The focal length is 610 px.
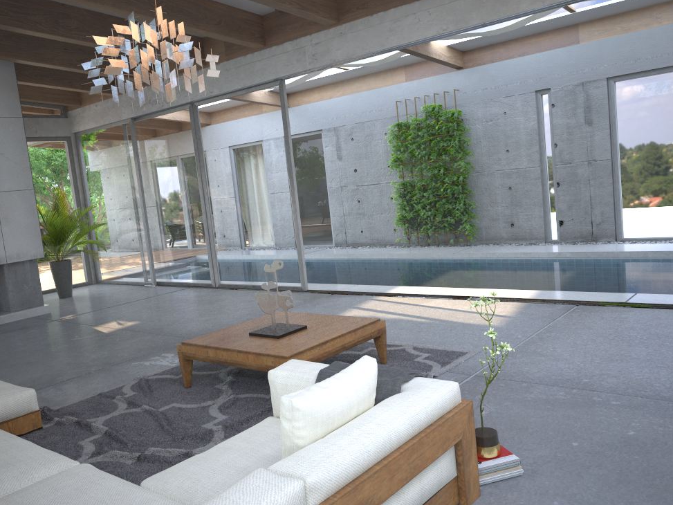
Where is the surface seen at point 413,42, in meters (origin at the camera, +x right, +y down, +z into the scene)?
(0.81, -2.20, 6.42)

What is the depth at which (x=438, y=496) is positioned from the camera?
2391 millimetres

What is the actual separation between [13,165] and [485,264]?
671 cm

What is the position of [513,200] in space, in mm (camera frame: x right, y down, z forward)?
(2997, -873, 10409)

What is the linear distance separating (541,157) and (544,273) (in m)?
2.90

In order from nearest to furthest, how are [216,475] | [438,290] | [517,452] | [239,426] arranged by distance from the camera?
1. [216,475]
2. [517,452]
3. [239,426]
4. [438,290]

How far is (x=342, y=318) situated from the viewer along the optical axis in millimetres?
4625

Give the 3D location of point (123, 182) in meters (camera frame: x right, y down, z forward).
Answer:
(-3.56, -1.17, 10.21)

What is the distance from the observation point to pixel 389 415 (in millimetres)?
2220

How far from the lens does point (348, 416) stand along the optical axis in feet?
7.32

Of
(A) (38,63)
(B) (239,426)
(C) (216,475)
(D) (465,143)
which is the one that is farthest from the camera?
(D) (465,143)

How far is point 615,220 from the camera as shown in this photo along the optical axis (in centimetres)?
950

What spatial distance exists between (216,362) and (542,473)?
226 centimetres

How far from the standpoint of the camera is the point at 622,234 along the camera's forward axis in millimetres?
9468

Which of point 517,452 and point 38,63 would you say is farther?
point 38,63

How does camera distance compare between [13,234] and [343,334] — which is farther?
[13,234]

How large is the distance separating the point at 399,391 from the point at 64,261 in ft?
28.0

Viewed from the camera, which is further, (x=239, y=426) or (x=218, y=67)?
(x=218, y=67)

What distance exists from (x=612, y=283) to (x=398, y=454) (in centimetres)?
551

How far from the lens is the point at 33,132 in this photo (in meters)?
10.4

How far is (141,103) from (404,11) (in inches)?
146

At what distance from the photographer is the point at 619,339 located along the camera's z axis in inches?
180

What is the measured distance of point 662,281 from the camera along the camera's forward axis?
21.8 feet
